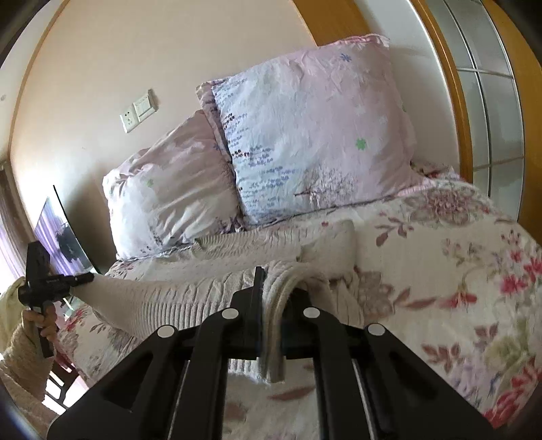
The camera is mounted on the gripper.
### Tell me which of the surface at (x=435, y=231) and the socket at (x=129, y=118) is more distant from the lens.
socket at (x=129, y=118)

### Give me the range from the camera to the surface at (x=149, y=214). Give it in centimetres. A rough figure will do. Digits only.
51

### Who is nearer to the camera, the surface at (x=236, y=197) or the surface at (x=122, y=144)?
surface at (x=236, y=197)

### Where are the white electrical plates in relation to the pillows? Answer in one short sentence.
They are on the wall above the left pillow.

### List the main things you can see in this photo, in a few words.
bed, floral bedspread, pillows, beige cloth, wall plates, black grippers, a hand, a screen

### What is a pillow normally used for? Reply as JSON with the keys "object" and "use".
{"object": "pillow", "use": "supporting the head while resting or sleeping"}

